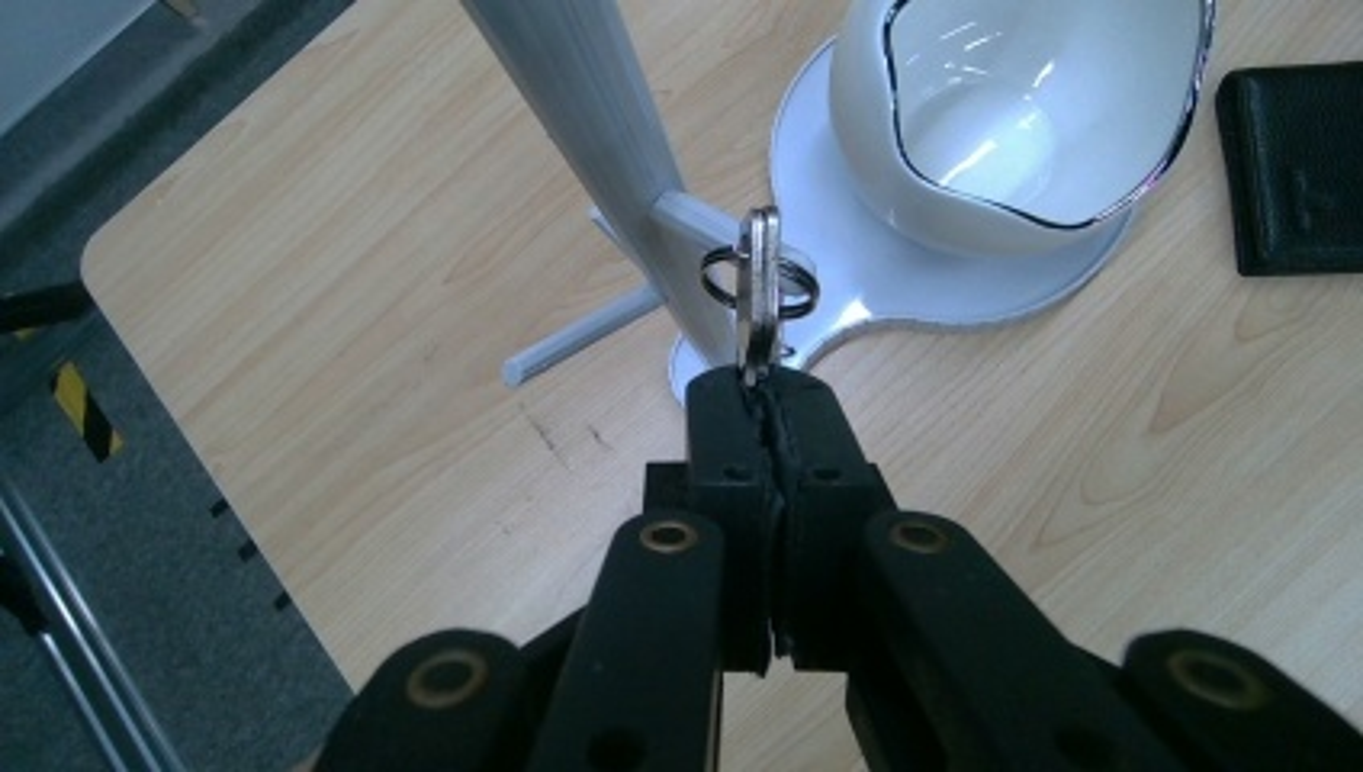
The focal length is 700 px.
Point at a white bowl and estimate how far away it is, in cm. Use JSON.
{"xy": [1010, 104], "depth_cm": 31.8}
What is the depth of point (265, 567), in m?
1.005
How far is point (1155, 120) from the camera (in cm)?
26.4
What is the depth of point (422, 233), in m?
0.367
